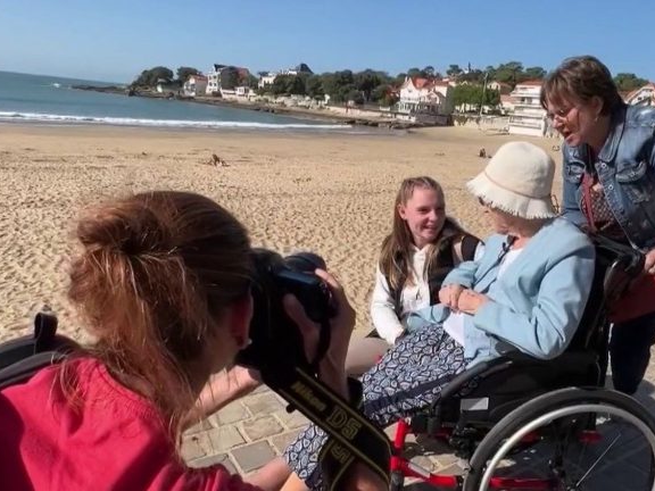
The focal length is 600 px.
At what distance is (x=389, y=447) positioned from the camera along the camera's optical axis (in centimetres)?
149

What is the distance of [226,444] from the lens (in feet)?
10.5

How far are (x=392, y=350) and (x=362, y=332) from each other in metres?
2.66

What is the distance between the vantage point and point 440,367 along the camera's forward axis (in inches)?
99.7

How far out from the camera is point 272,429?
3394 millimetres

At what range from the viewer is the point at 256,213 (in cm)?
1131

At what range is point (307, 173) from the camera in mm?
18071

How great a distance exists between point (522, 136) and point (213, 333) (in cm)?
6699

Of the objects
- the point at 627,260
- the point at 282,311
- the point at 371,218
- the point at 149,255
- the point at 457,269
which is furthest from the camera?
the point at 371,218

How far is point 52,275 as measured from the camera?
6.86 meters

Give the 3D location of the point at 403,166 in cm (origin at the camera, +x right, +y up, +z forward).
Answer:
(284, 299, 2297)

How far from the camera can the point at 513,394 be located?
93.9 inches

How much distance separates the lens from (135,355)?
1033mm

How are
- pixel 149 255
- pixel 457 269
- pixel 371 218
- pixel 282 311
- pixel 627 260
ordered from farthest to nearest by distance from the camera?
pixel 371 218
pixel 457 269
pixel 627 260
pixel 282 311
pixel 149 255

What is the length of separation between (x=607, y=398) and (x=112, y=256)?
2051 mm

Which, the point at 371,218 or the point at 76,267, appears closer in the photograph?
the point at 76,267

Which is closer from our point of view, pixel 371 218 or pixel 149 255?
pixel 149 255

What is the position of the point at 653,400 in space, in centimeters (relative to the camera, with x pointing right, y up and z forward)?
(214, -102, 409)

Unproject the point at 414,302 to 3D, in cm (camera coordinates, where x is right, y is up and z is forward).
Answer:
(47, -31, 327)

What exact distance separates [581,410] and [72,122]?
40609 mm

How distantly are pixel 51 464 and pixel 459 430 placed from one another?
5.96 ft

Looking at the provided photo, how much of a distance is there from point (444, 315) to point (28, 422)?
2188mm

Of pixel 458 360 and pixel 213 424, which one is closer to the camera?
pixel 458 360
